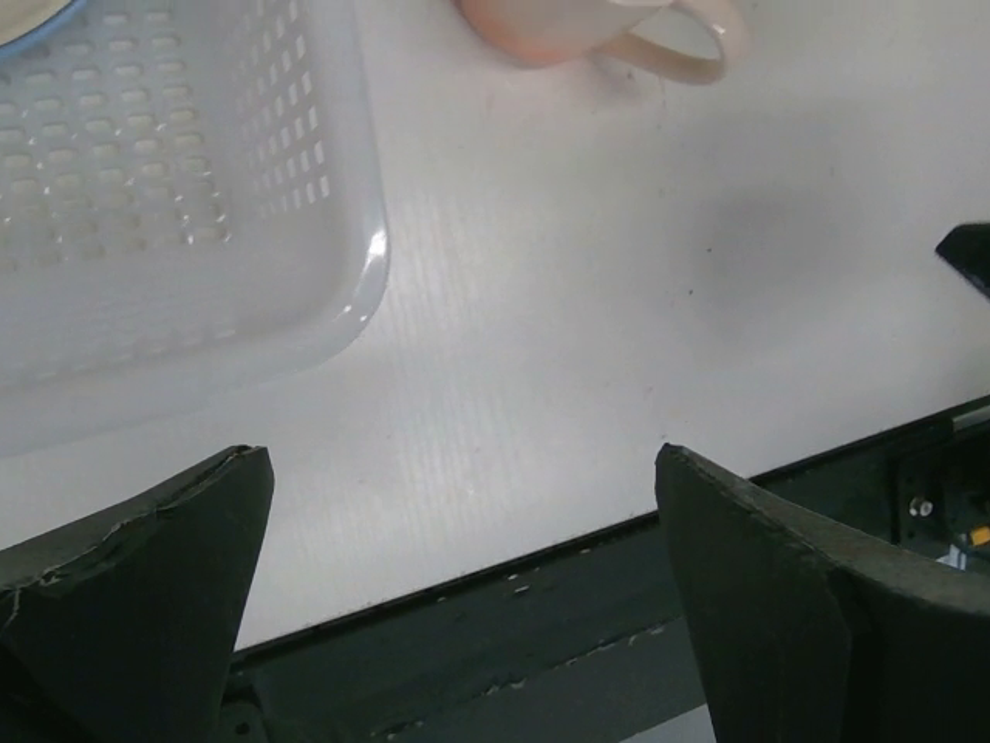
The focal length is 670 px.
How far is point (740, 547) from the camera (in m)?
0.10
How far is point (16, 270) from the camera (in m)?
0.27
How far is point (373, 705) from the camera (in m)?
0.35
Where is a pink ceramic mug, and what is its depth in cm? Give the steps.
Location: (546, 31)
Endpoints: (488, 41), (747, 41)
Size in pixels = 747 - 488 = 259 px
Real size ≈ 11.2 cm
Distance from the camera = focal length * real size / size in pixels = 670 * 11.2 / 259 = 29.0 cm
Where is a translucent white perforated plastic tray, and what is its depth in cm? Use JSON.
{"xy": [95, 220], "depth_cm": 27.5}
